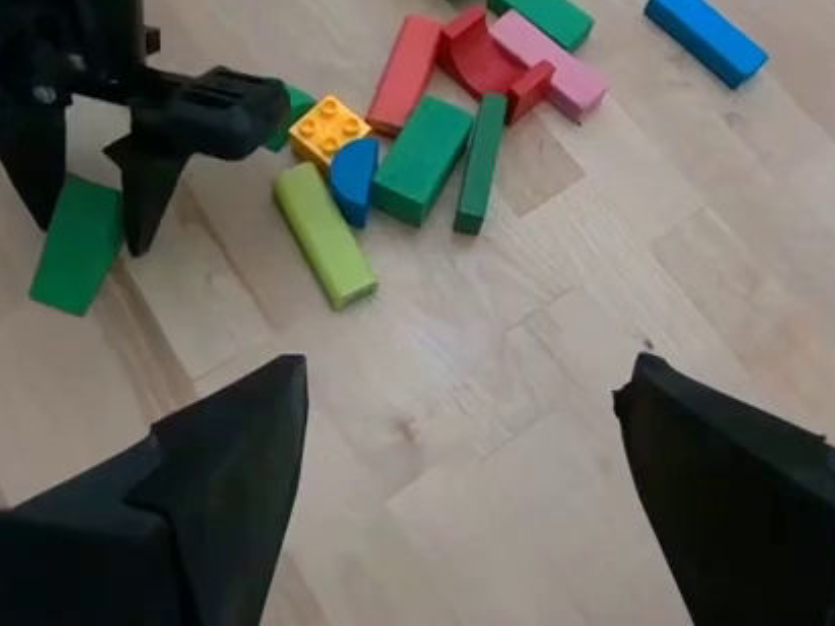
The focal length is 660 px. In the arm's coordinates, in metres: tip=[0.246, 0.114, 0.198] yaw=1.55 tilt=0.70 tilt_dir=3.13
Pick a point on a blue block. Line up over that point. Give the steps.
Blue block: at (722, 47)
Spot straight below the gripper: (435, 454)
Gap right in the picture ≈ 0.171 m
Gap up in the picture ≈ 0.233 m
Picture right, in the arm's axes = (cos(yaw), sin(yaw)) = (cos(1.55), sin(1.55)) = (0.021, 1.000)
Picture up, in the arm's axes = (-sin(yaw), cos(yaw)) = (-1.000, 0.021)
Move = gap right * picture right + gap up * picture up = 0.171 * (0.021, 1.000) + 0.233 * (-1.000, 0.021) = (-0.229, 0.176) m
Target = tip + move = (0.246, 0.114) + (-0.229, 0.176) = (0.017, 0.290) m
Distance to move = sqrt((-0.229)^2 + 0.176^2) = 0.289 m
Lined up to begin with (within 0.02 m)? 0.289 >= 0.02, so no
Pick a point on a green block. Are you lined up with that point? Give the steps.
Green block: at (86, 232)
Spot straight below the gripper: (435, 454)
Gap right in the picture ≈ -0.173 m
Gap up in the picture ≈ 0.103 m
Picture right, in the arm's axes = (cos(yaw), sin(yaw)) = (cos(1.55), sin(1.55)) = (0.021, 1.000)
Picture up, in the arm's axes = (-sin(yaw), cos(yaw)) = (-1.000, 0.021)
Move = gap right * picture right + gap up * picture up = -0.173 * (0.021, 1.000) + 0.103 * (-1.000, 0.021) = (-0.107, -0.171) m
Target = tip + move = (0.246, 0.114) + (-0.107, -0.171) = (0.139, -0.057) m
Distance to move = sqrt((-0.107)^2 + (-0.171)^2) = 0.202 m
Lined up (within 0.02 m)? 0.202 >= 0.02, so no
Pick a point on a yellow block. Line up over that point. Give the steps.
Yellow block: at (330, 127)
Spot straight below the gripper: (435, 454)
Gap right in the picture ≈ -0.055 m
Gap up in the picture ≈ 0.166 m
Picture right, in the arm's axes = (cos(yaw), sin(yaw)) = (cos(1.55), sin(1.55)) = (0.021, 1.000)
Picture up, in the arm's axes = (-sin(yaw), cos(yaw)) = (-1.000, 0.021)
Move = gap right * picture right + gap up * picture up = -0.055 * (0.021, 1.000) + 0.166 * (-1.000, 0.021) = (-0.167, -0.052) m
Target = tip + move = (0.246, 0.114) + (-0.167, -0.052) = (0.079, 0.062) m
Distance to move = sqrt((-0.167)^2 + (-0.052)^2) = 0.175 m
Lined up to begin with (within 0.02 m)? 0.175 >= 0.02, so no
